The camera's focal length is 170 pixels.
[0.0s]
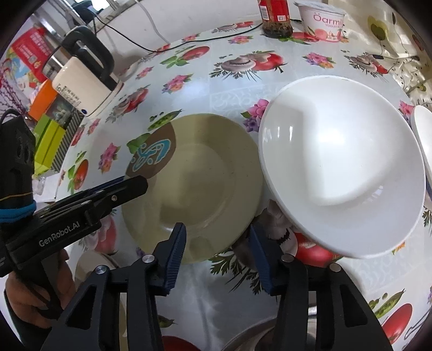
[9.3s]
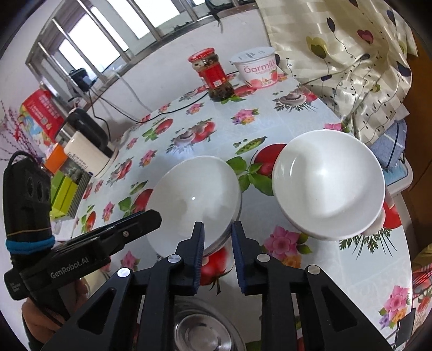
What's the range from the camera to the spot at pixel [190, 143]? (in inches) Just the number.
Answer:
13.2
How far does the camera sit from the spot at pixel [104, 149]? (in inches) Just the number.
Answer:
17.8
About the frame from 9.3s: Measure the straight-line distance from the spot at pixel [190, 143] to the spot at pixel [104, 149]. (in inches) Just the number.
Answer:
13.4
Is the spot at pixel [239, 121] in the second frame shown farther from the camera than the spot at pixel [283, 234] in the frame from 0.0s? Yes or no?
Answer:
yes
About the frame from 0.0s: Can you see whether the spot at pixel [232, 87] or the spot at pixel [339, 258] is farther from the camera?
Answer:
spot at pixel [232, 87]
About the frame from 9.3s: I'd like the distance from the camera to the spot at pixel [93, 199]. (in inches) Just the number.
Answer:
16.8
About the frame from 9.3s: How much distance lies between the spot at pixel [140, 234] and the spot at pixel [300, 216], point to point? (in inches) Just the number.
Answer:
5.4
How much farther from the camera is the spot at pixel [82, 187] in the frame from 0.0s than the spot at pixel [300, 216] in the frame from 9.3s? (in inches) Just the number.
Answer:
4.6
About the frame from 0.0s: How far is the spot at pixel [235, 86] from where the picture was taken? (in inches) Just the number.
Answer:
7.7
